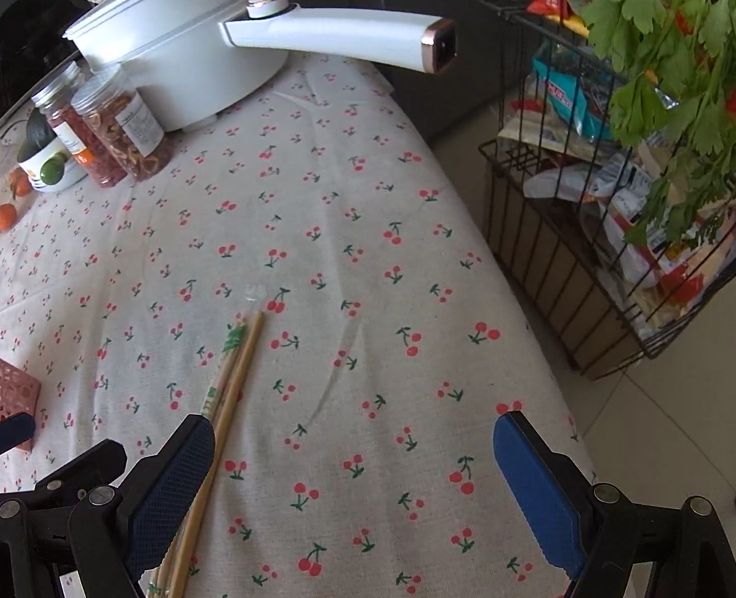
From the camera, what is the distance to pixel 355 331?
0.213m

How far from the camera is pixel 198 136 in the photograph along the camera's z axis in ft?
1.123

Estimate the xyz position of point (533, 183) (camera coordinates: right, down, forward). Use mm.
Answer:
(173, -121, 349)

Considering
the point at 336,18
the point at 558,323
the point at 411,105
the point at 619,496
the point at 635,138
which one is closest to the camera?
the point at 619,496

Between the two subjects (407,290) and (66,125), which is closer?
(407,290)

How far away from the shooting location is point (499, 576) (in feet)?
0.436

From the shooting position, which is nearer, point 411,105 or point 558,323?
point 558,323

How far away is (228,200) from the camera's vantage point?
0.285m

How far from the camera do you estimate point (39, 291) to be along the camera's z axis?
0.278 m

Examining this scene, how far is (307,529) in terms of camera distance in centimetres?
16.1

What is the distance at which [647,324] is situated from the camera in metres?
0.281

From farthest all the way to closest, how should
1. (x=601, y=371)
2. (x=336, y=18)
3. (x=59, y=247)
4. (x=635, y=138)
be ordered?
(x=601, y=371), (x=59, y=247), (x=336, y=18), (x=635, y=138)

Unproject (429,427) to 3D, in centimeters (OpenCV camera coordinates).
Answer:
(3.1, 6.5, 17.9)

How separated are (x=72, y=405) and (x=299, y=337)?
0.649 feet

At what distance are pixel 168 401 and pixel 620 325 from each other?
0.390 meters

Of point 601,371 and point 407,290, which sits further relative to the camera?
point 601,371

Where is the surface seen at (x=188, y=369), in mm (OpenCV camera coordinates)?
(-115, 45, 218)

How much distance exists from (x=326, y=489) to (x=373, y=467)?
2.7 cm

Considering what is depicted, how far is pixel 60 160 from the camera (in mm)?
285

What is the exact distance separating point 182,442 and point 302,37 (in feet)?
0.927

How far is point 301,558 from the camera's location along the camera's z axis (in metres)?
0.153

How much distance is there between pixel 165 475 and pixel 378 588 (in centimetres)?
12.9

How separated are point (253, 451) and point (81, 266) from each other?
0.261m
